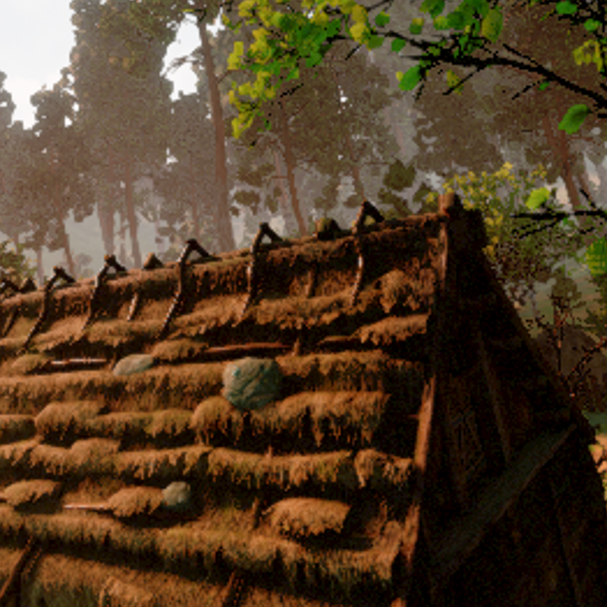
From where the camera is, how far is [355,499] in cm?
988

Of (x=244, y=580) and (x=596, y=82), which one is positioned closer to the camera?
(x=244, y=580)

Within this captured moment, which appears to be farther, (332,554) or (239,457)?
(239,457)

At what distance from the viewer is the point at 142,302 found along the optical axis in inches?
572

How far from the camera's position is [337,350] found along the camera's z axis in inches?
451

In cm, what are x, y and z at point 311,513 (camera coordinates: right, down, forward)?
(-1, 243, 974)

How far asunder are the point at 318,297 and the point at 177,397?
2804 millimetres

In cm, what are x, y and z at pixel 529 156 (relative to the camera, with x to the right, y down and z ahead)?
(1814, -1273, 6555)

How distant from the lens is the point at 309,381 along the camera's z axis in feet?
36.8

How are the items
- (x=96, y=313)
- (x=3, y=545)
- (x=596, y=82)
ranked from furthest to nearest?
1. (x=596, y=82)
2. (x=96, y=313)
3. (x=3, y=545)

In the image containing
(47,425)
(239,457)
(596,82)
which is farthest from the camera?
(596,82)

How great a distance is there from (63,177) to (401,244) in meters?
64.9

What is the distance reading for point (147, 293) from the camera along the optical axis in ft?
47.8

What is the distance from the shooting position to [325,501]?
996cm

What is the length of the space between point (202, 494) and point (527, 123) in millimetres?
59985

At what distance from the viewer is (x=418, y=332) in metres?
10.7

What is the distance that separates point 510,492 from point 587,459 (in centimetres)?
386

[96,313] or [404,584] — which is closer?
[404,584]

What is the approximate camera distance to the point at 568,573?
14012mm

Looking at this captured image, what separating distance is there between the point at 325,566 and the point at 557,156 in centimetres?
6175

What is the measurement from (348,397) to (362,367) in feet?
1.49

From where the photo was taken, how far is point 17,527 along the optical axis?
12.2m

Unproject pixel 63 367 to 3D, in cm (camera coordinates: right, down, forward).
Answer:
(-477, 125, 1448)
